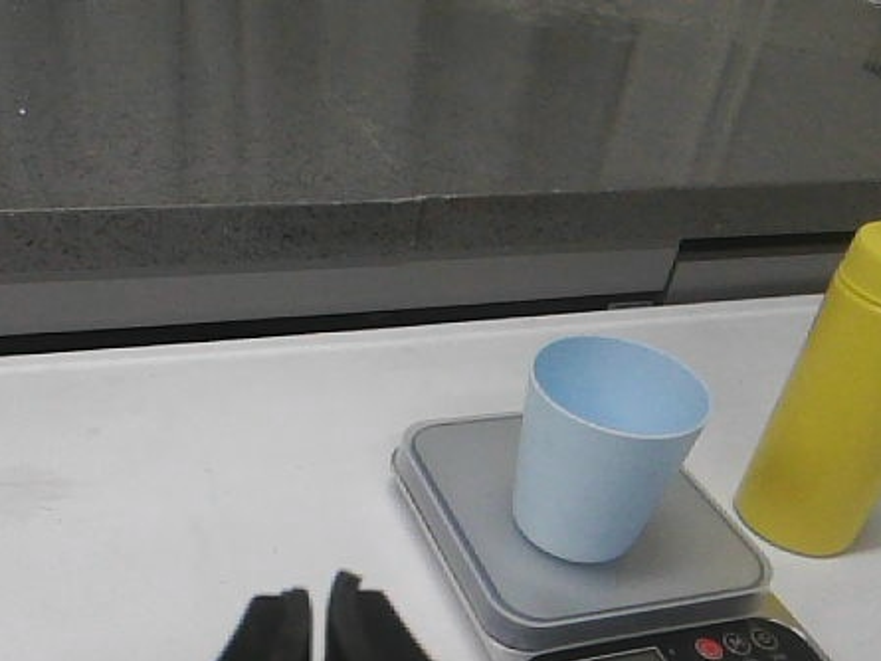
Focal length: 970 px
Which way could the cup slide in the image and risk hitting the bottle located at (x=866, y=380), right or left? right
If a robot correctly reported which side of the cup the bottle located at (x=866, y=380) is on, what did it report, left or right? right
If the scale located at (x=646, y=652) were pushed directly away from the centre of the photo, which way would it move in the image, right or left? right
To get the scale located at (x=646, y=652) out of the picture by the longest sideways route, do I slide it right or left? left
